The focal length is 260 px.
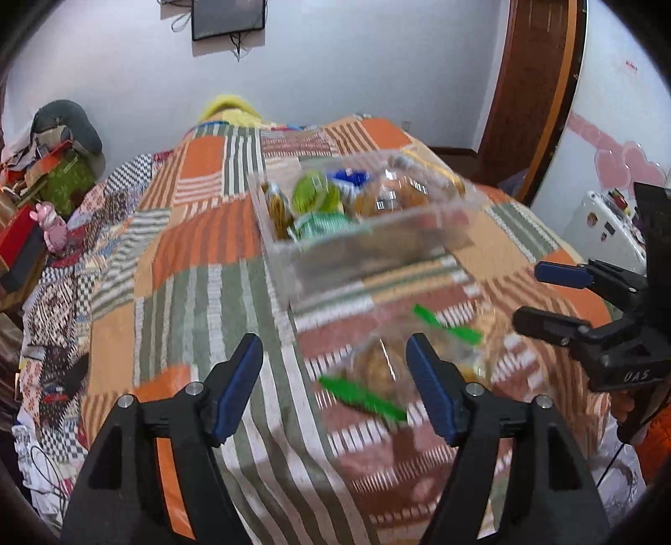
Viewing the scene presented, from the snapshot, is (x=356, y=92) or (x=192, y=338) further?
(x=356, y=92)

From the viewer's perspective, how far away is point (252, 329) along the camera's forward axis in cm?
23.8

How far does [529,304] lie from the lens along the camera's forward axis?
0.228 m

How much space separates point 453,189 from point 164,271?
376 millimetres

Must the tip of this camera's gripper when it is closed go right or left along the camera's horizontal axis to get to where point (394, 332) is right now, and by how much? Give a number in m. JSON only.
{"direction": "right", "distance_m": 0.042}

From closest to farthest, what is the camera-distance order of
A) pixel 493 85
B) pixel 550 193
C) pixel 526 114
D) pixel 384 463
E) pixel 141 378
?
pixel 384 463 → pixel 141 378 → pixel 550 193 → pixel 526 114 → pixel 493 85

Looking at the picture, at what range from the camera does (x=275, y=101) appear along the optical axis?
4.240 ft

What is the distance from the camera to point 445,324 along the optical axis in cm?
22.1

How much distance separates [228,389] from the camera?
7.5cm

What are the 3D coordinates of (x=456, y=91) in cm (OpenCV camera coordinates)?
(97.1, -145.2, 154.0)

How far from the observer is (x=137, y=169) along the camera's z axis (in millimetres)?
707

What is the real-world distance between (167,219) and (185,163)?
0.207 m

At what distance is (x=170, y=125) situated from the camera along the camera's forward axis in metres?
1.116

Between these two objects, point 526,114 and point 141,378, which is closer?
point 141,378

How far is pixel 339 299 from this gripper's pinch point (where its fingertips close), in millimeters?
119

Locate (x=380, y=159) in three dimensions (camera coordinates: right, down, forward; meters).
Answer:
(0.064, -0.162, 0.350)

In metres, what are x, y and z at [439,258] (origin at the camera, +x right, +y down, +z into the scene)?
(0.123, -0.014, 0.289)

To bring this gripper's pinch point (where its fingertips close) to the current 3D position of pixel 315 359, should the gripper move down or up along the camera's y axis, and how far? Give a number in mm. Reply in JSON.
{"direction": "down", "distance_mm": 40}

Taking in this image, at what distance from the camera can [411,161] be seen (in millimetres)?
300

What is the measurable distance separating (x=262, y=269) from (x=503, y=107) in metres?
2.354

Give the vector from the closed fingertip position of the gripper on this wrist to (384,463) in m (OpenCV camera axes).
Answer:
(0.033, 0.095, 0.006)

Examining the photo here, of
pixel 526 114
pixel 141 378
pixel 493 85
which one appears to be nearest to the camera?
pixel 141 378

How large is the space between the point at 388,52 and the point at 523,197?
1243 millimetres

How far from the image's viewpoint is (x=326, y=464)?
14.4 centimetres

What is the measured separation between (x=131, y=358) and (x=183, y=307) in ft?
0.356

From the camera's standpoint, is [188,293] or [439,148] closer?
[188,293]

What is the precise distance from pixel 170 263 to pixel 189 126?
4.591ft
